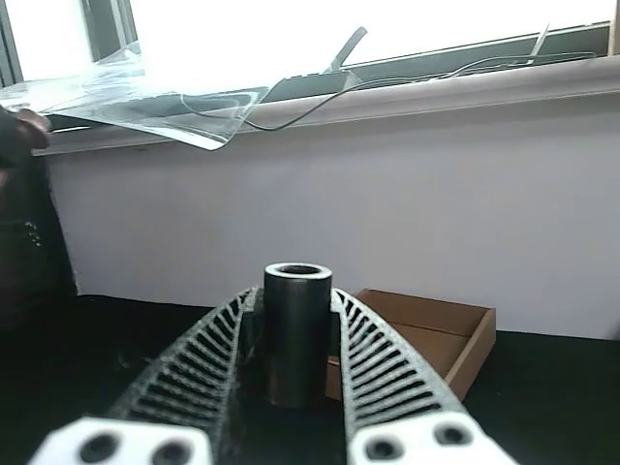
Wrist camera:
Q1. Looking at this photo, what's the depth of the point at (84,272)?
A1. The point at (84,272) sits about 85.3 cm away.

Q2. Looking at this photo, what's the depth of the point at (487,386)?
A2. The point at (487,386) sits about 41.9 cm away.

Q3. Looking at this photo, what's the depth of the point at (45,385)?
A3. The point at (45,385) sits about 53.2 cm away.

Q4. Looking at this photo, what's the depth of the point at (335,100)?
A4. The point at (335,100) sits about 53.6 cm away.

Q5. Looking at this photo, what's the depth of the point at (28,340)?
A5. The point at (28,340) sits about 67.2 cm away.

